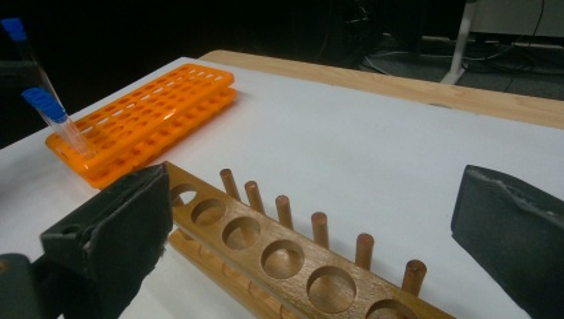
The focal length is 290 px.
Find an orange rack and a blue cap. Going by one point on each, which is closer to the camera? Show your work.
Orange rack: at (129, 130), depth ≈ 35.8 cm
Blue cap: at (36, 96), depth ≈ 28.7 cm
Compare the depths: 28.7 < 35.8
Closer: blue cap
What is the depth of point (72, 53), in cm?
93.0
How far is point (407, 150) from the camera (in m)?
0.32
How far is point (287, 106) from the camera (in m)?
0.43
